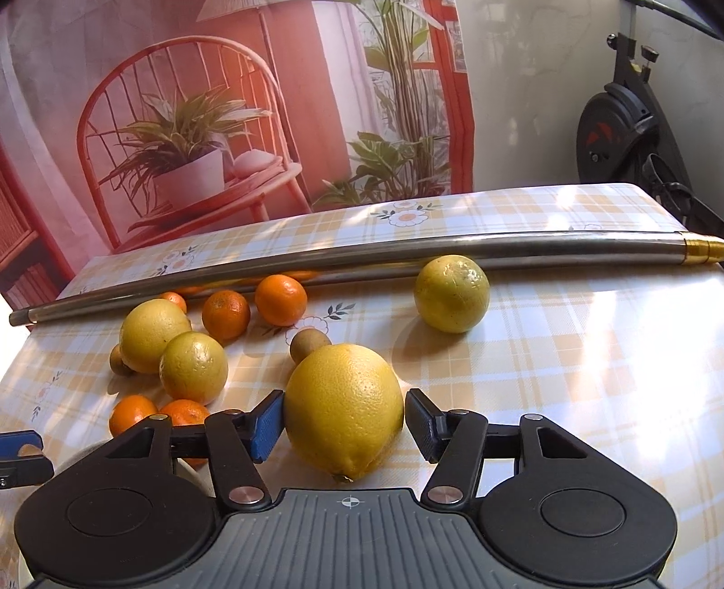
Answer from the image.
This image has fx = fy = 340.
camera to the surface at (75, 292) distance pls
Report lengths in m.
around 0.410m
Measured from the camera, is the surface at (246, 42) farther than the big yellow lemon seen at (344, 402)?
yes
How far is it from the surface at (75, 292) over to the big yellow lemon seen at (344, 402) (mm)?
around 526mm
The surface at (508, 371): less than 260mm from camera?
yes
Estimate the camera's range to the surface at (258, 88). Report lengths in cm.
around 51.1cm
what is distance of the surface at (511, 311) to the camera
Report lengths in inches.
around 8.0in
